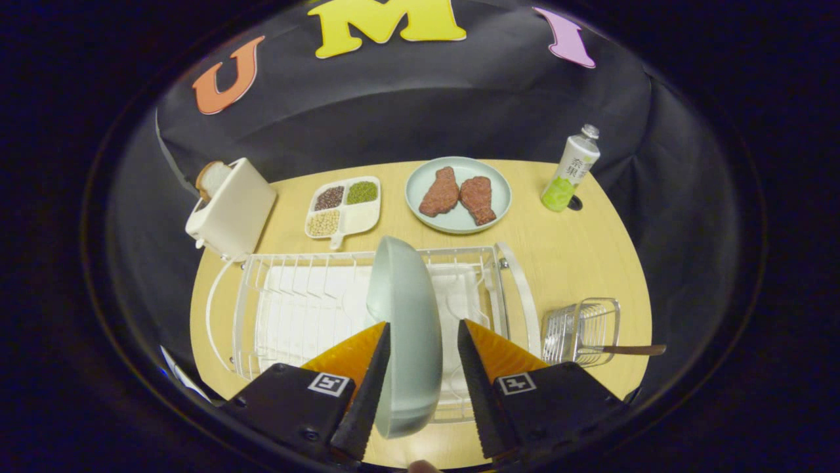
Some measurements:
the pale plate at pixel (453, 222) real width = 21.7 centimetres
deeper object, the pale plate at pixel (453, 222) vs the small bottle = the pale plate
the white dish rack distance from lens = 29.7 centimetres
